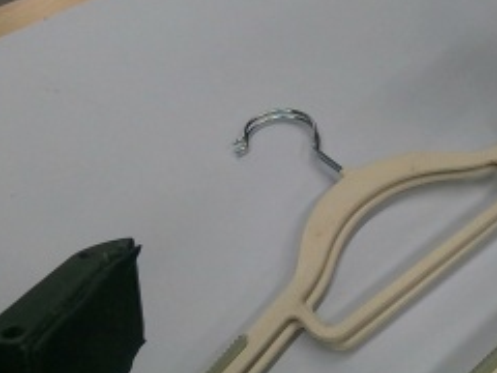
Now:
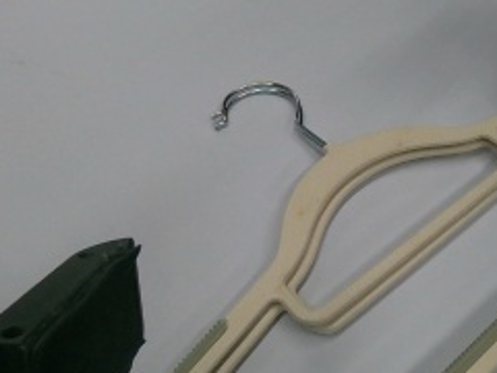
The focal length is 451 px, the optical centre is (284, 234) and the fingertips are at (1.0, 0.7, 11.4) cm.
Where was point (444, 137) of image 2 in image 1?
[455, 162]
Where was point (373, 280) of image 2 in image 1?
[387, 299]
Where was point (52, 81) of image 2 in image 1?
[83, 107]
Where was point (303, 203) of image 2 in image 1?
[321, 225]
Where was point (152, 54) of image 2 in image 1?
[176, 83]
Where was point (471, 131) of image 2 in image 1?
[482, 156]
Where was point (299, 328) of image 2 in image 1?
[316, 344]
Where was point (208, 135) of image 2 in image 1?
[228, 161]
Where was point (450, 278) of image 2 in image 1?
[461, 297]
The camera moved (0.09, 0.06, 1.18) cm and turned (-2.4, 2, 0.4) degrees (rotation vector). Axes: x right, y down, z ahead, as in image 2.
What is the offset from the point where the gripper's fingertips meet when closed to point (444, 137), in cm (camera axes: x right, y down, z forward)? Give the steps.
In image 1: (455, 162)
Lens distortion: small
Without the rotation = (455, 162) rotated by (2.4, -2, -0.4) degrees = (438, 142)
Parallax in x = 438 - 444 = -6 px, too small to triangulate
Depth ≈ 24.8 cm
Right of the camera = (x - centre x) × depth / focal length = (444 - 284) × 24.8 / 451 = 8.8 cm
Down from the camera = (y - centre y) × depth / focal length = (137 - 234) × 24.8 / 451 = -5.3 cm
From the fingertips = (right, down, depth) - fingertips = (8.8, -5.3, 24.8) - (1.0, 0.7, 11.4) = (7.8, -6.0, 13.4) cm
Would closing now pinch that exact spot? no
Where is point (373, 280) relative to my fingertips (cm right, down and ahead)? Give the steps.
In image 1: (387, 299)
Lens distortion: small
Without the rotation = (387, 299) rotated by (2.4, -2, -0.4) degrees = (370, 279)
Parallax in x = 370 - 373 = -3 px, too small to triangulate
Depth ≈ 20.2 cm
Right of the camera = (x - centre x) × depth / focal length = (373 - 284) × 20.2 / 451 = 4.0 cm
Down from the camera = (y - centre y) × depth / focal length = (280 - 234) × 20.2 / 451 = 2.1 cm
From the fingertips = (right, down, depth) - fingertips = (4.0, 2.1, 20.2) - (1.0, 0.7, 11.4) = (3.0, 1.4, 8.8) cm
Would closing now pinch that exact spot? no
